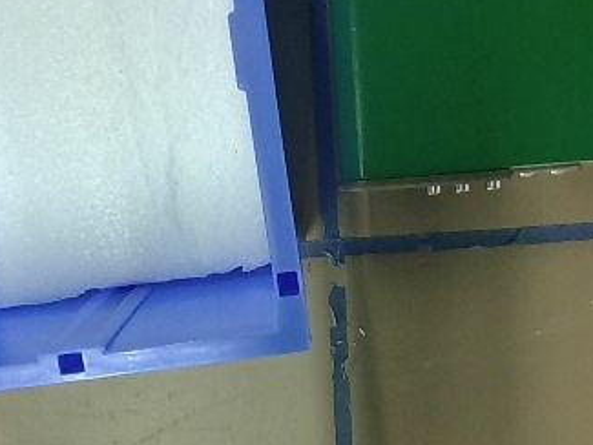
What depth does the camera see the surface at column 239, row 175 at? Give it in cm.
The surface at column 239, row 175 sits about 44.5 centimeters away.
Estimate how far from the lens the surface at column 424, row 424 is. Give it in cm.
It's about 49.9 centimeters away.
Which is more close to camera, the surface at column 400, row 405 or the surface at column 41, row 325?
It's the surface at column 41, row 325.
